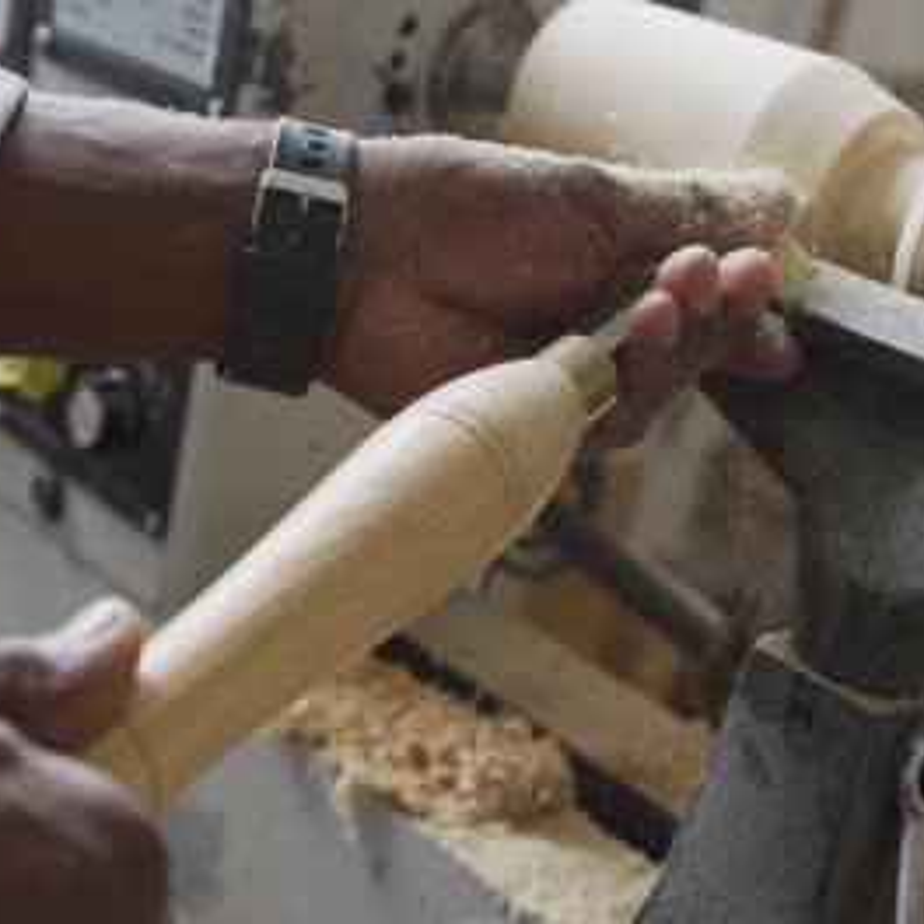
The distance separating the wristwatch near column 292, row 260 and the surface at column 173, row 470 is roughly 177 millimeters.
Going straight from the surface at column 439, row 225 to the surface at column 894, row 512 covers 155 millimeters.
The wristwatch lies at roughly 798 millimeters from the camera.
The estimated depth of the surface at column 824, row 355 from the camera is 735 millimeters.
